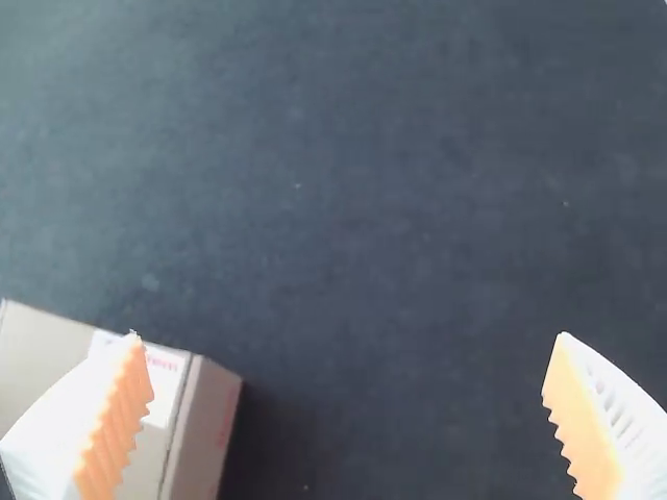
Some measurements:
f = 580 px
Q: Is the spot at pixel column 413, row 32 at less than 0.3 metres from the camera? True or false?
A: false
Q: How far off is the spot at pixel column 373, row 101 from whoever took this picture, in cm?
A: 49 centimetres or so.
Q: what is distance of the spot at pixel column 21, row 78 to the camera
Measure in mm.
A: It's 584 millimetres away.
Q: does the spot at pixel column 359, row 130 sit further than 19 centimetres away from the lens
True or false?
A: true
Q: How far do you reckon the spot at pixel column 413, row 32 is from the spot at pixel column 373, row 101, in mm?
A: It's about 97 millimetres.
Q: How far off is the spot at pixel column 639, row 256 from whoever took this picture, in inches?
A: It's 16 inches away.
